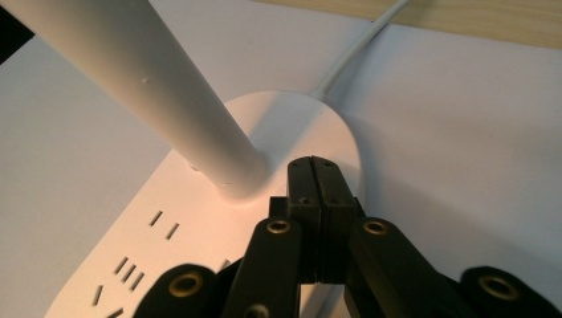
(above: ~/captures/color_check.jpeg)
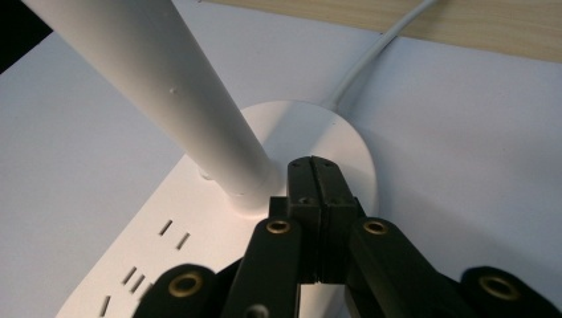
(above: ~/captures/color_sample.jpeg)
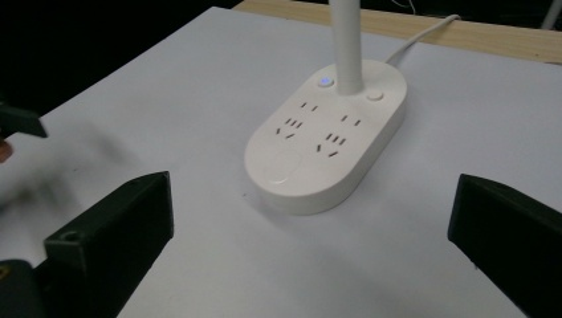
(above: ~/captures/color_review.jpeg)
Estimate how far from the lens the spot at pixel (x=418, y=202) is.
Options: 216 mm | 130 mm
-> 216 mm
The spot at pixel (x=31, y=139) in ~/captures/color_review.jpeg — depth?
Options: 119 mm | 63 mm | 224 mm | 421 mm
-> 421 mm
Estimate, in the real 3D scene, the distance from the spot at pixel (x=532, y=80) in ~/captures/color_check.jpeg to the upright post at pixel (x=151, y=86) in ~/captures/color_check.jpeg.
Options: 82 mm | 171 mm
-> 171 mm
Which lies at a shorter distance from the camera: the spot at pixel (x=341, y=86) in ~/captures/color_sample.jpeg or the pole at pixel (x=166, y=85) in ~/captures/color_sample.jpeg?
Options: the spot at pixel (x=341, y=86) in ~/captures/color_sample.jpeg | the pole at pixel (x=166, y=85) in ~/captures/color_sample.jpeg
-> the pole at pixel (x=166, y=85) in ~/captures/color_sample.jpeg
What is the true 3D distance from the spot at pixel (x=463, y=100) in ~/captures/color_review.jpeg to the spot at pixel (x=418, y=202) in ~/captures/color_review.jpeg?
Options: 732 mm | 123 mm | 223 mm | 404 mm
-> 123 mm
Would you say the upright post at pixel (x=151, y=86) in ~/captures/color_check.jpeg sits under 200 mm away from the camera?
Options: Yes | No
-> Yes
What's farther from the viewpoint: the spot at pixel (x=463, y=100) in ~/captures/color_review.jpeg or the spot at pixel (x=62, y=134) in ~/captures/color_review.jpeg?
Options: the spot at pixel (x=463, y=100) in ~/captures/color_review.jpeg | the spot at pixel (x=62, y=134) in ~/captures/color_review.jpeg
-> the spot at pixel (x=62, y=134) in ~/captures/color_review.jpeg
